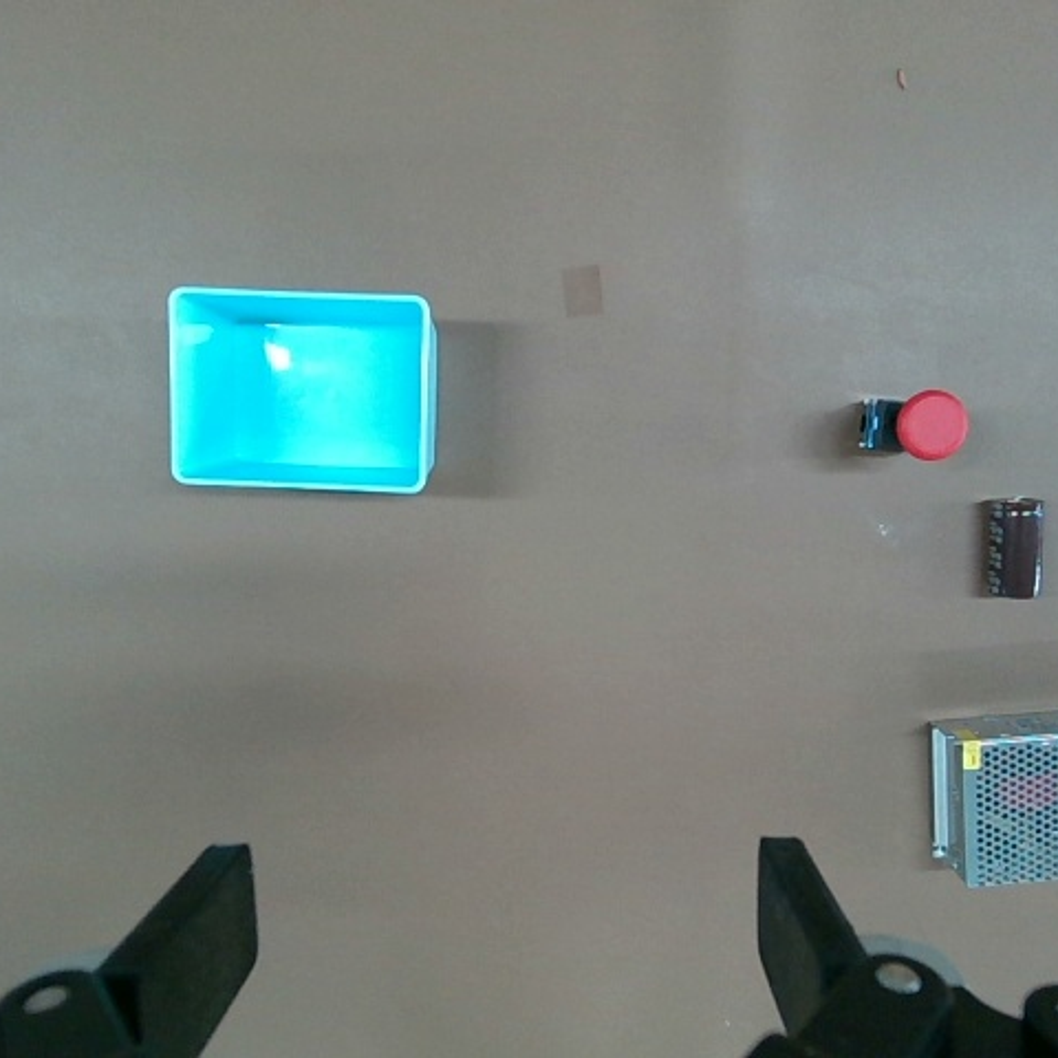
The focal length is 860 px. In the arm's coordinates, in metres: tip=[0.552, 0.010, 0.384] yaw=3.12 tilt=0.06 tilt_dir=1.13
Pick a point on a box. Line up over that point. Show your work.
Box: pixel (300, 391)
Spot straight below the gripper: (562, 550)
Offset right in the picture ≈ -0.164 m
Offset up in the picture ≈ 0.105 m
Picture right, in the arm's axes = (cos(yaw), sin(yaw)) = (cos(3.12), sin(3.12)) = (-1.000, 0.022)
Picture up, in the arm's axes = (-sin(yaw), cos(yaw)) = (-0.022, -1.000)
Move = offset right · picture right + offset up · picture up = -0.164 · (-1.000, 0.022) + 0.105 · (-0.022, -1.000) = (0.162, -0.109) m
Goal = tip + move = (0.552, 0.010) + (0.162, -0.109) = (0.714, -0.099) m
Length of the move = √(0.162² + (-0.109)²) = 0.195 m
Lined up before the move (within 0.02 m)? 0.195 ≥ 0.02, so no
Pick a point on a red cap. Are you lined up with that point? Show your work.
Red cap: pixel (933, 424)
Spot straight below the gripper: (562, 550)
Offset right in the picture ≈ 0.206 m
Offset up in the picture ≈ 0.078 m
Picture right, in the arm's axes = (cos(yaw), sin(yaw)) = (cos(3.12), sin(3.12)) = (-1.000, 0.022)
Picture up, in the arm's axes = (-sin(yaw), cos(yaw)) = (-0.022, -1.000)
Move = offset right · picture right + offset up · picture up = 0.206 · (-1.000, 0.022) + 0.078 · (-0.022, -1.000) = (-0.208, -0.073) m
Goal = tip + move = (0.552, 0.010) + (-0.208, -0.073) = (0.344, -0.063) m
Length of the move = √((-0.208)² + (-0.073)²) = 0.220 m
Lined up (within 0.02 m)? 0.220 ≥ 0.02, so no
